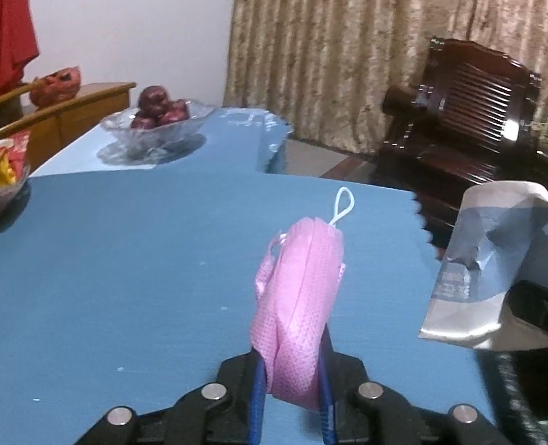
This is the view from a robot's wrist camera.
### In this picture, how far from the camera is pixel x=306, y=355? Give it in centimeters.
It's roughly 9.4 centimetres from the lens.

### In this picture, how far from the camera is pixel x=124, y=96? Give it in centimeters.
It's roughly 128.4 centimetres from the lens.

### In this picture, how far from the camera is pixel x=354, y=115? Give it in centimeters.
It's roughly 208.4 centimetres from the lens.

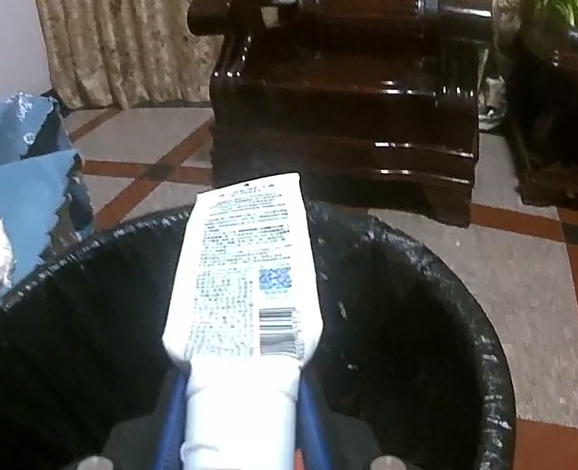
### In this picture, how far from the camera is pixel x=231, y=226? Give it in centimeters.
It's roughly 16.9 centimetres from the lens.

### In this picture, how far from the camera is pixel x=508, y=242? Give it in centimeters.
It's roughly 113.9 centimetres from the lens.

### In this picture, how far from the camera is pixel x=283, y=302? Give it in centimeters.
It's roughly 13.5 centimetres from the lens.

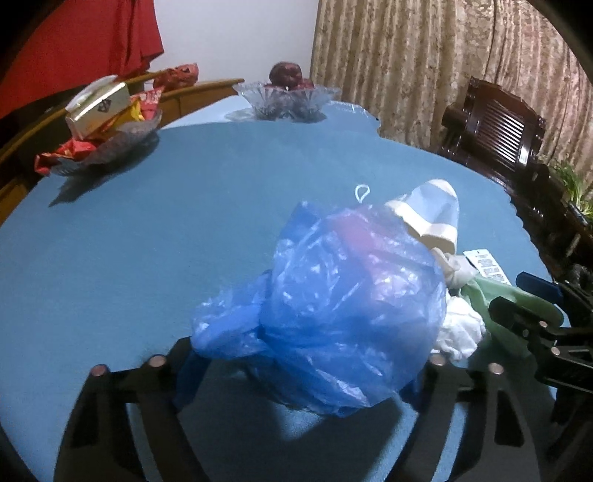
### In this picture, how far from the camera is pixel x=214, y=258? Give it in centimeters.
It's roughly 17.3 centimetres from the lens.

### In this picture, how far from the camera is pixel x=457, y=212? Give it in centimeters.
It's roughly 18.3 centimetres from the lens.

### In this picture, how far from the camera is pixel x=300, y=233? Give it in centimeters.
It's roughly 8.2 centimetres from the lens.

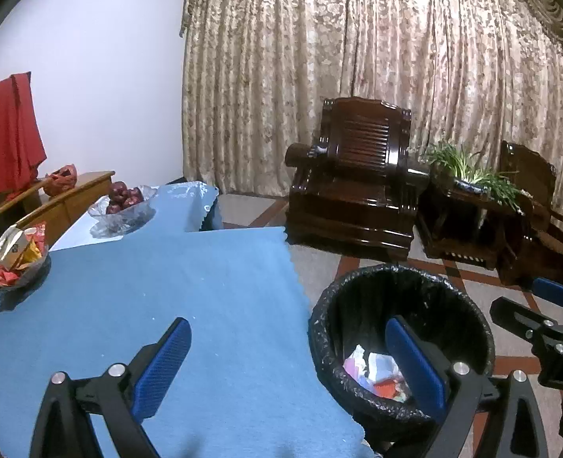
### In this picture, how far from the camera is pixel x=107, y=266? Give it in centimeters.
It's roughly 50.4 centimetres from the lens.

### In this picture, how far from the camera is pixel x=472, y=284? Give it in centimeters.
It's roughly 114.9 centimetres from the lens.

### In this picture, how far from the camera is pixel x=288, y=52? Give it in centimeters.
It's roughly 176.7 centimetres from the lens.

